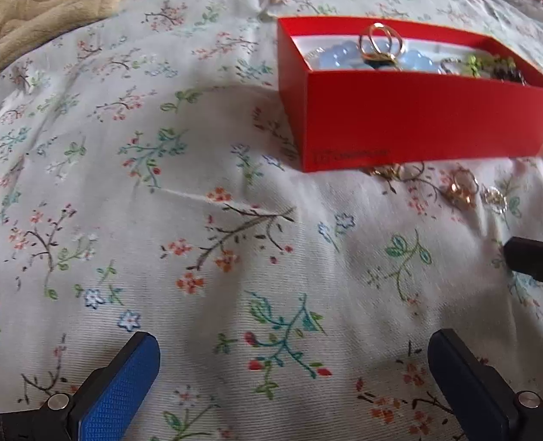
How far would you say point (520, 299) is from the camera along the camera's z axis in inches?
4.31

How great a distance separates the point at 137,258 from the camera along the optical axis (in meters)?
0.132

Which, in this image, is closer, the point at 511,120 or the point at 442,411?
the point at 442,411

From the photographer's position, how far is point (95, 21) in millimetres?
320

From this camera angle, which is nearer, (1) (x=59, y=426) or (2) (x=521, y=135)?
(1) (x=59, y=426)

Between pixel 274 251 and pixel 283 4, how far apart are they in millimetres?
315

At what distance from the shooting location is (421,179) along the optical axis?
0.157 meters

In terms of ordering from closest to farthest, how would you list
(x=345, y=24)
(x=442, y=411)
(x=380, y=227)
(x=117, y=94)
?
(x=442, y=411), (x=380, y=227), (x=345, y=24), (x=117, y=94)

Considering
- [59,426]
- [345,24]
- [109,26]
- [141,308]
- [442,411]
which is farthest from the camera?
[109,26]

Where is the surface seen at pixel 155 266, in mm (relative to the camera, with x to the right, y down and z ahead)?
(-50, 19, 129)

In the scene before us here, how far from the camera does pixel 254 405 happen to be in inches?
3.70

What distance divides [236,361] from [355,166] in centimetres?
11.4

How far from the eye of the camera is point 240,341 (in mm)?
109

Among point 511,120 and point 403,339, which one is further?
point 511,120

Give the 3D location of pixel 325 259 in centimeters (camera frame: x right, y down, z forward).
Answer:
(2.3, 1.6, 12.9)

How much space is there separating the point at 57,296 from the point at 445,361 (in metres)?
0.162

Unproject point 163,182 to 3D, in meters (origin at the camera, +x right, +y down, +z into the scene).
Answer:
(-0.056, -0.020, 0.156)

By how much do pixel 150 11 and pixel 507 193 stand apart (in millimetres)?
421

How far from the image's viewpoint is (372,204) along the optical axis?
0.150m

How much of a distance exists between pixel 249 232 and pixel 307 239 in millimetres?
25

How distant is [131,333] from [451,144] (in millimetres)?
187

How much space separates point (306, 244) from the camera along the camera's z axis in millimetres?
132

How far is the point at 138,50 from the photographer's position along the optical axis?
267 mm
